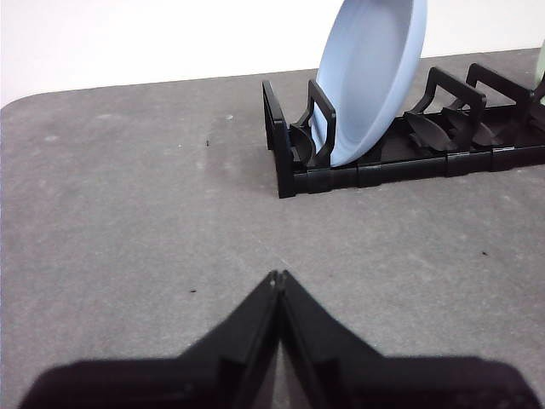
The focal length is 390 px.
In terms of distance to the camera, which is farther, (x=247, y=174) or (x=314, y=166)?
(x=247, y=174)

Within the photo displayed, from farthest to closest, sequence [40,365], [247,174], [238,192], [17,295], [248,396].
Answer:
[247,174] > [238,192] > [17,295] > [40,365] > [248,396]

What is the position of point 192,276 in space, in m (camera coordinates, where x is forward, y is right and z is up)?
(0.289, -0.064, -0.053)

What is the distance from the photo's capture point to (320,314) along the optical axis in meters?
0.097

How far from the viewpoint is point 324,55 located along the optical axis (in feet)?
1.443

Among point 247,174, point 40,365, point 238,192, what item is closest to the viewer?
point 40,365

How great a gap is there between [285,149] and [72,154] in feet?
0.919

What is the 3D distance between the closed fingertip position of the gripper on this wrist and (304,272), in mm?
157

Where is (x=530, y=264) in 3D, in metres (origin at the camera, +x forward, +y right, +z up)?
(0.281, 0.181, -0.043)

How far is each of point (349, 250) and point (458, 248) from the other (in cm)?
8.3

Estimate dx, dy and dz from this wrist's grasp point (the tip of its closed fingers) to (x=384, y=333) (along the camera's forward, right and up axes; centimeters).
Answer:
(10.7, 6.5, -5.3)

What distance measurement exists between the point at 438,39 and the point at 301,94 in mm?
310

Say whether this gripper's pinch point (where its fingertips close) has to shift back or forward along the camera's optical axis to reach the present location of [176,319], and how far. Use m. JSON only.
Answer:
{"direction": "forward", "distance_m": 0.125}

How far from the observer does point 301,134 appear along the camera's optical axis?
16.66 inches

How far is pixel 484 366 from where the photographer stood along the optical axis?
0.181ft

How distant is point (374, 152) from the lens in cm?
36.3

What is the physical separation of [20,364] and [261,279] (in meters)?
0.159

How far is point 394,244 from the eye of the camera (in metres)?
0.306

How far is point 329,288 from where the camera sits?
0.272 m

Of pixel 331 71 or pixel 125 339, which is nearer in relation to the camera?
pixel 125 339

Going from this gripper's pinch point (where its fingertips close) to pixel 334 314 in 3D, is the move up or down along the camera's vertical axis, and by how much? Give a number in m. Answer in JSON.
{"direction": "down", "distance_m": 0.045}

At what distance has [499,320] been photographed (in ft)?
0.797

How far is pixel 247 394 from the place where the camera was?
76 mm

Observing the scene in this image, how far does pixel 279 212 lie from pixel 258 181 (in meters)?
0.061

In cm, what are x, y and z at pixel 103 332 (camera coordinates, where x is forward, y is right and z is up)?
(25.2, -11.4, -8.3)

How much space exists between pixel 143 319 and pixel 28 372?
70 millimetres

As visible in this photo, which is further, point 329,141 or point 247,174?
point 247,174
